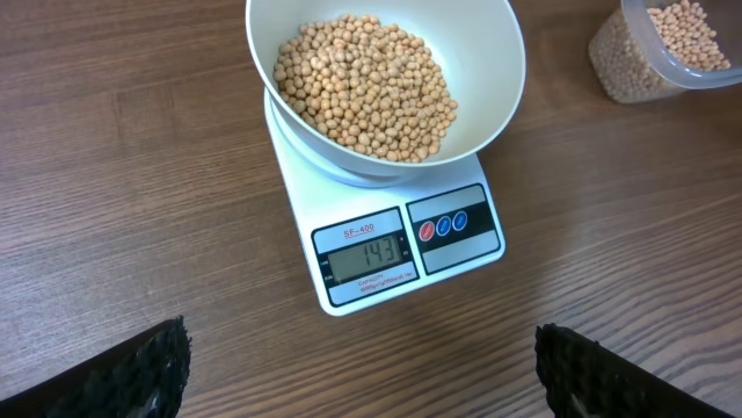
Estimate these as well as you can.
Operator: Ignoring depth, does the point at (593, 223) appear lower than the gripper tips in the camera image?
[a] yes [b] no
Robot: b
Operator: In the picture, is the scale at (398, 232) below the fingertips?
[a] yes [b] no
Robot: b
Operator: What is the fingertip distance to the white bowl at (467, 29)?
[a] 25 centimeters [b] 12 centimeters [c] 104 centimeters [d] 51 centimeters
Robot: a
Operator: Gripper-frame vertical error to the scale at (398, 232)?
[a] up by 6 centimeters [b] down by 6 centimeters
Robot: b
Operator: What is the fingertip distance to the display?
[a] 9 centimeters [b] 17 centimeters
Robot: b
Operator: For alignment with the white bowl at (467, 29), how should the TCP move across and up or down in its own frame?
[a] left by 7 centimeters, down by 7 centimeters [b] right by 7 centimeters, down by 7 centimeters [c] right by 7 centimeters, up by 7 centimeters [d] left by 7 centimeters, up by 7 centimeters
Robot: c
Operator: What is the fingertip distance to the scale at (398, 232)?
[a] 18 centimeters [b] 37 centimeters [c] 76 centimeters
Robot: a
